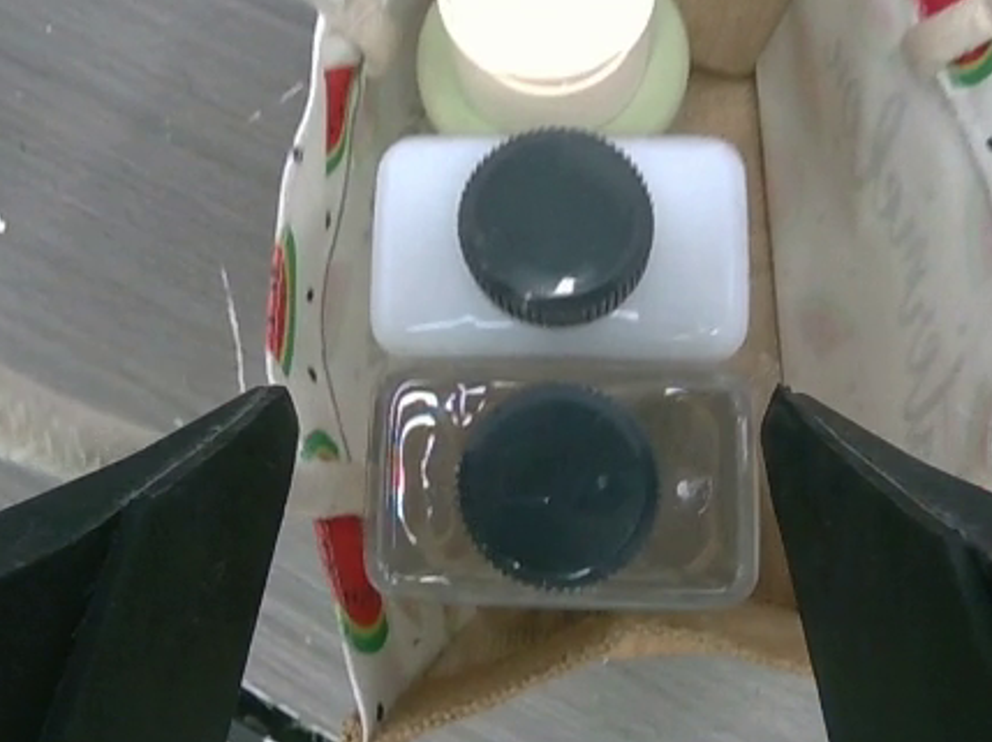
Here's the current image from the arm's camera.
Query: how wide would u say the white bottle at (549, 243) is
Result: About 0.042 m
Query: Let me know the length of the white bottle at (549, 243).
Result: About 0.073 m
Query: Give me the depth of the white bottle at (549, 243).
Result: About 0.160 m
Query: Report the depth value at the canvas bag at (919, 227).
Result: About 0.249 m
